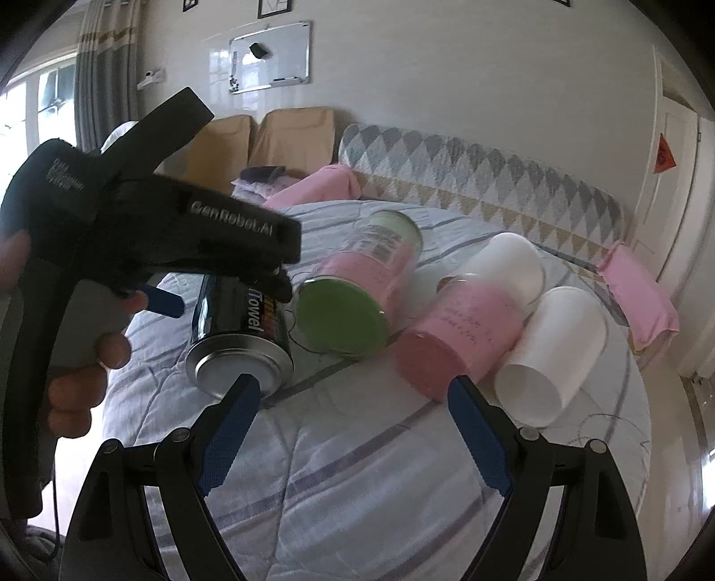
Measured from the camera, the farther of the green-and-pink cup seen at x=358, y=286 and the spot at x=239, y=141 is the spot at x=239, y=141.
The pink cup seen at x=460, y=331 and the round bench seen at x=402, y=469 sit about 0.083 m from each other.
Along the camera's viewing axis, the pink cup seen at x=460, y=331 is 0.144 m out.
Along the camera's viewing axis, the round bench seen at x=402, y=469 is 0.130 m out.
